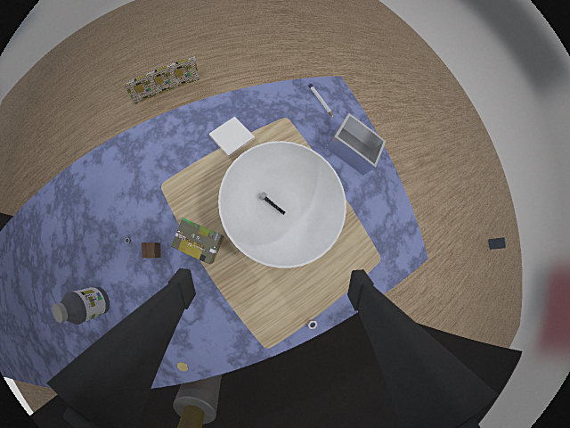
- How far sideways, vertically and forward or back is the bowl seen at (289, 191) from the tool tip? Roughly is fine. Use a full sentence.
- Expressed in the hand's own frame, the displacement to the bowl seen at (289, 191) is 25 millimeters right, 14 millimeters up and 267 millimeters forward.
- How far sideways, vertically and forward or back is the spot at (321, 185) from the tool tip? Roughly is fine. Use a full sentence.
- Expressed in the hand's own frame, the displacement to the spot at (321, 185) is 80 millimeters right, 28 millimeters up and 250 millimeters forward.
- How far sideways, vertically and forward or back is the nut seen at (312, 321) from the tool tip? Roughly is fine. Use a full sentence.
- Expressed in the hand's own frame, the displacement to the nut seen at (312, 321) is 62 millimeters right, 203 millimeters down and 170 millimeters forward.
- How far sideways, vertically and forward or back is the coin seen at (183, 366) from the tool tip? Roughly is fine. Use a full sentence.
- Expressed in the hand's own frame, the displacement to the coin seen at (183, 366) is 181 millimeters left, 279 millimeters down and 98 millimeters forward.
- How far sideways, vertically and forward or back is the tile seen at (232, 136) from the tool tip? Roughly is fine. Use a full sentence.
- Expressed in the hand's own frame, the displacement to the tile seen at (232, 136) is 83 millimeters left, 118 millimeters up and 289 millimeters forward.
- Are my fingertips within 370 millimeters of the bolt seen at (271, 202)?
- yep
